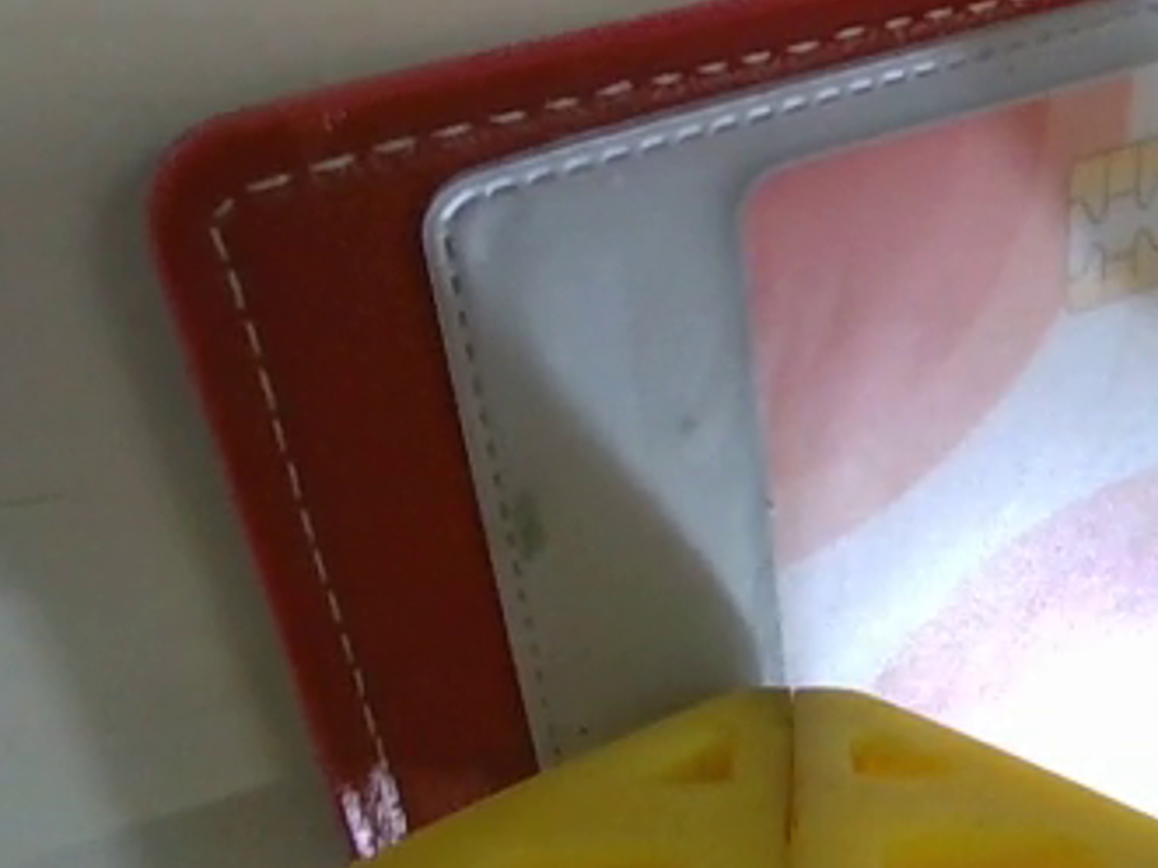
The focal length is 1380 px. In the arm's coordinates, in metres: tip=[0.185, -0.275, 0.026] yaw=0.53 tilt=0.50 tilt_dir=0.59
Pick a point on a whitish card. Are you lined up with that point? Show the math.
Whitish card: pixel (1051, 463)
Where the gripper would land: (734, 682)
Offset right in the picture ≈ 0.023 m
Offset up in the picture ≈ 0.014 m
Picture right, in the arm's axes = (cos(yaw), sin(yaw)) = (cos(0.53), sin(0.53)) = (0.863, 0.506)
Picture up, in the arm's axes = (-sin(yaw), cos(yaw)) = (-0.506, 0.863)
Move = offset right × picture right + offset up × picture up = 0.023 × (0.863, 0.506) + 0.014 × (-0.506, 0.863) = (0.013, 0.024) m
New position = tip + move = (0.185, -0.275) + (0.013, 0.024) = (0.198, -0.251) m
Length of the move = √(0.013² + 0.024²) = 0.027 m
Lined up (within 0.02 m)? 0.027 ≥ 0.02, so no
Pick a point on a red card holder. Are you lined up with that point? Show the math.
Red card holder: pixel (299, 323)
Where the gripper would land: (734, 682)
Offset right in the picture ≈ -0.027 m
Offset up in the picture ≈ 0.038 m
Picture right, in the arm's axes = (cos(yaw), sin(yaw)) = (cos(0.53), sin(0.53)) = (0.863, 0.506)
Picture up, in the arm's axes = (-sin(yaw), cos(yaw)) = (-0.506, 0.863)
Move = offset right × picture right + offset up × picture up = -0.027 × (0.863, 0.506) + 0.038 × (-0.506, 0.863) = (-0.043, 0.019) m
New position = tip + move = (0.185, -0.275) + (-0.043, 0.019) = (0.142, -0.256) m
Length of the move = √((-0.043)² + 0.019²) = 0.047 m
Lined up (within 0.02 m)? 0.047 ≥ 0.02, so no
